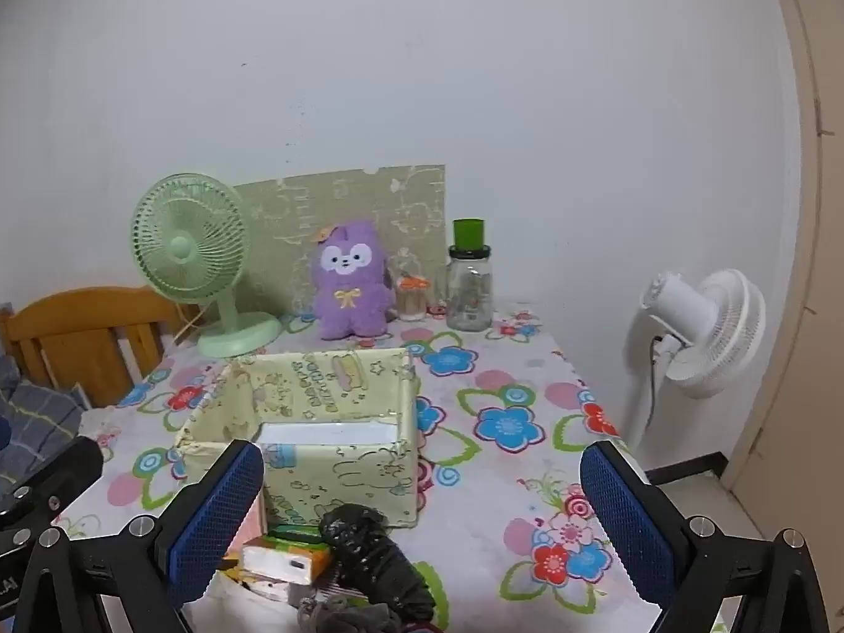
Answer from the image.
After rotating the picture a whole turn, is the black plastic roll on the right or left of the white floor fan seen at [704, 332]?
left
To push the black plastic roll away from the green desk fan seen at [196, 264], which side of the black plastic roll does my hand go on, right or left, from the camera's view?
left
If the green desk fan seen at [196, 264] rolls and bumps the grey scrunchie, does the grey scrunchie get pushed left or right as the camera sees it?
right
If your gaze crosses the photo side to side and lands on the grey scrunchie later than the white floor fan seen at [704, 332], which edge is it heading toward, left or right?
left
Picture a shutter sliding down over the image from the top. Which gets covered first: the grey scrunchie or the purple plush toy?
the purple plush toy
